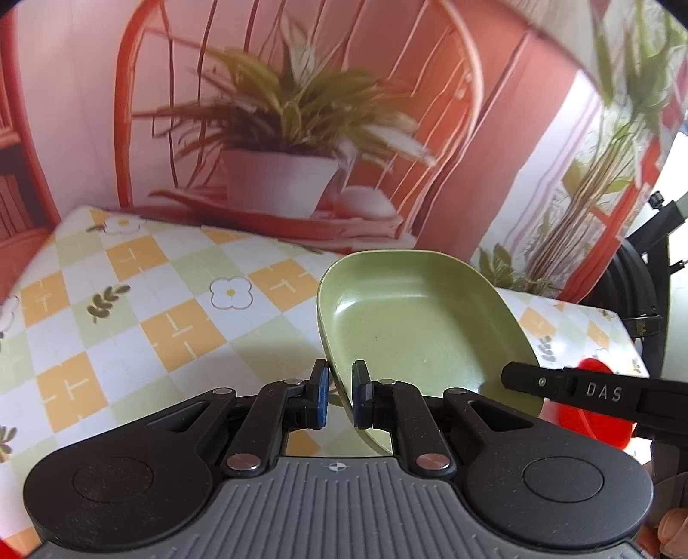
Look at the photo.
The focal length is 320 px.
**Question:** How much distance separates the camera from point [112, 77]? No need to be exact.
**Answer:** 21 cm

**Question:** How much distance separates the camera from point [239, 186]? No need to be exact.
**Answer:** 37 cm

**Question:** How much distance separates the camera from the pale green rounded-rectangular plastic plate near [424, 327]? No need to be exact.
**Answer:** 21 cm

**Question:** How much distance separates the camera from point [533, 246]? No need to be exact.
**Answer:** 51 cm

